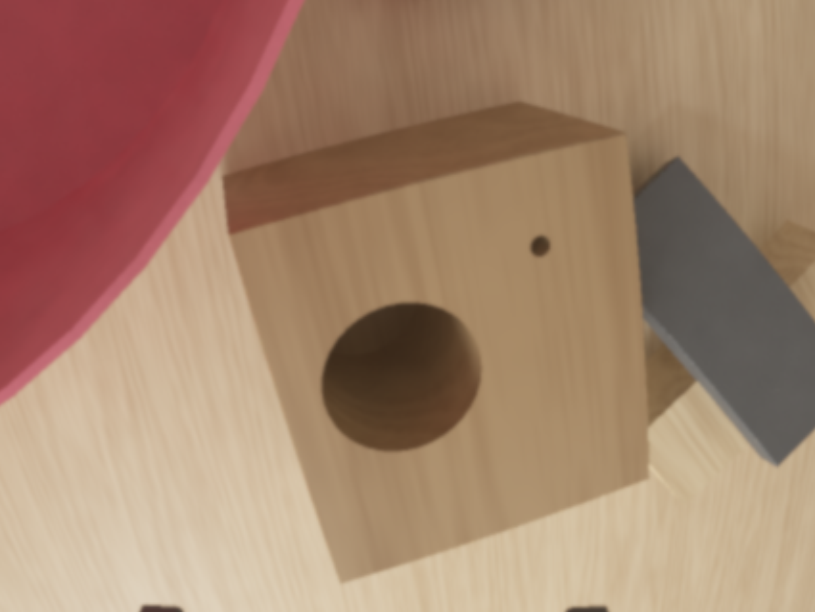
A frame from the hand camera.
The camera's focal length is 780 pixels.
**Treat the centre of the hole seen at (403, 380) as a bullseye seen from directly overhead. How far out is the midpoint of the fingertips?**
About 2.6 centimeters

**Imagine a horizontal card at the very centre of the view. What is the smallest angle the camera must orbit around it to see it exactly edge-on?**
About 65 degrees

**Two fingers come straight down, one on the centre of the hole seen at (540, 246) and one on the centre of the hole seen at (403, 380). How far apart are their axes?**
About 4.8 centimeters

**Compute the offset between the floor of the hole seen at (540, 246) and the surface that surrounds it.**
About 0.8 centimeters

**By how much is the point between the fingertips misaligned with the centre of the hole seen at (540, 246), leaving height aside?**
About 7.4 centimeters

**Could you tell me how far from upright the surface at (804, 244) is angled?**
About 0 degrees

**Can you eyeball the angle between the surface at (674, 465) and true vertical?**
About 90 degrees

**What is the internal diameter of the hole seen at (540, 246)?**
About 0.6 centimeters

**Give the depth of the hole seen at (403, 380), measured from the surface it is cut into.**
About 6.4 centimeters

